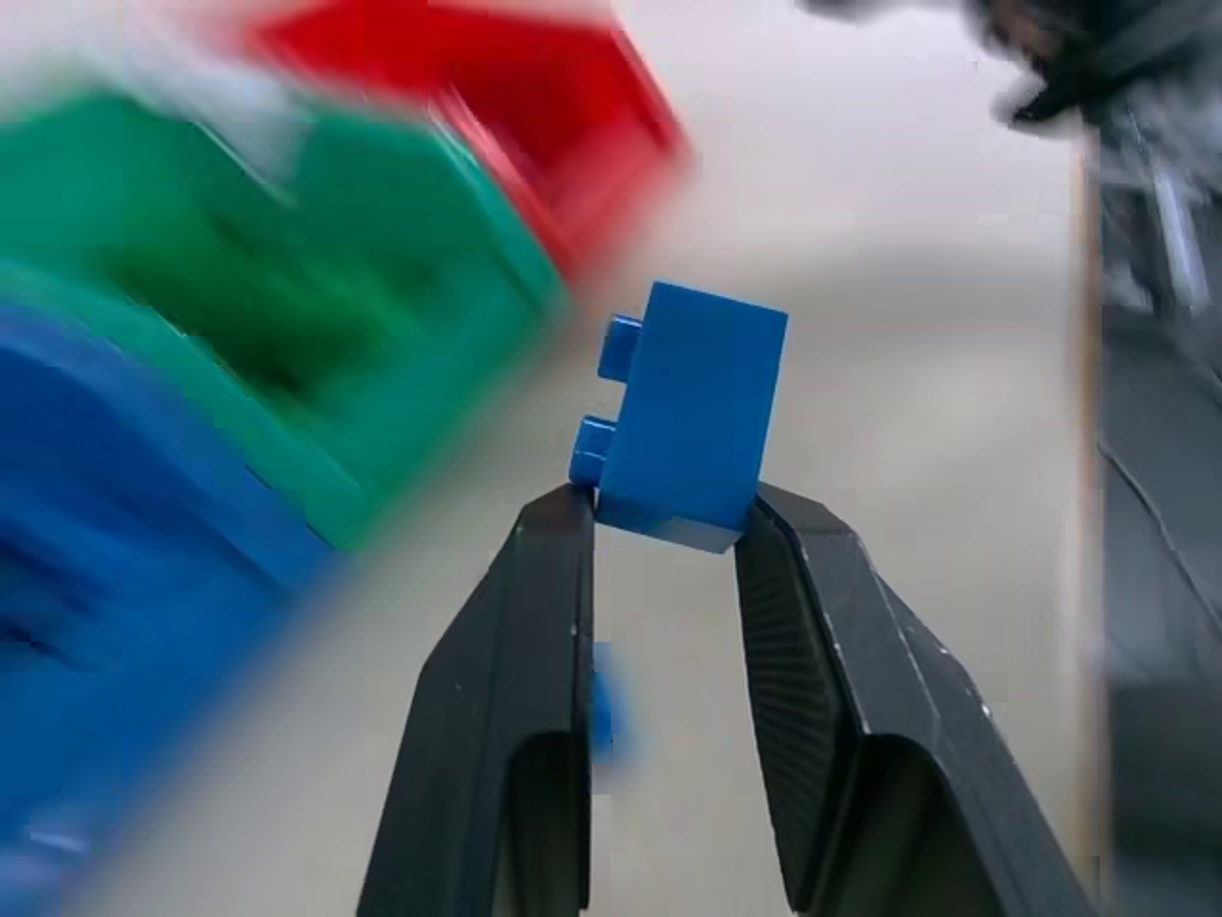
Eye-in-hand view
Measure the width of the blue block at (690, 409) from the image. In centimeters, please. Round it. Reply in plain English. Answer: For the blue block at (690, 409), the width is 2 cm.
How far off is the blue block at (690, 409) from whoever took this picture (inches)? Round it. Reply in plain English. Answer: The distance from the camera to the blue block at (690, 409) is 4 in.
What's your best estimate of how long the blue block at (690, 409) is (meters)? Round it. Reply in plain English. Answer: In the real world, the longest dimension of the blue block at (690, 409) is about 0.03 m.
